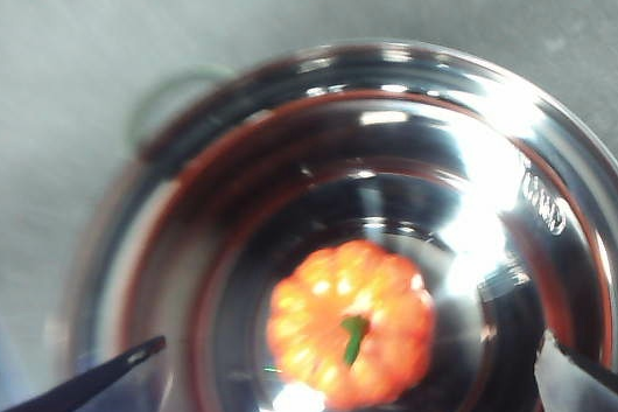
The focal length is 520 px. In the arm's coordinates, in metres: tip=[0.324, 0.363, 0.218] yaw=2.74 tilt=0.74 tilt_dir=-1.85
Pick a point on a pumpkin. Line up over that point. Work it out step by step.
Pumpkin: at (351, 323)
Where the gripper would land: (386, 408)
Gap right in the picture ≈ -0.010 m
Gap up in the picture ≈ 0.026 m
Picture right, in the arm's axes = (cos(yaw), sin(yaw)) = (cos(2.74), sin(2.74)) = (-0.920, 0.391)
Picture up, in the arm's axes = (-sin(yaw), cos(yaw)) = (-0.391, -0.920)
Move = gap right * picture right + gap up * picture up = -0.010 * (-0.920, 0.391) + 0.026 * (-0.391, -0.920) = (-0.001, -0.028) m
Target = tip + move = (0.324, 0.363) + (-0.001, -0.028) = (0.323, 0.335) m
Length of the move = sqrt((-0.001)^2 + (-0.028)^2) = 0.028 m
Lined up before the move (within 0.02 m)? 0.028 >= 0.02, so no
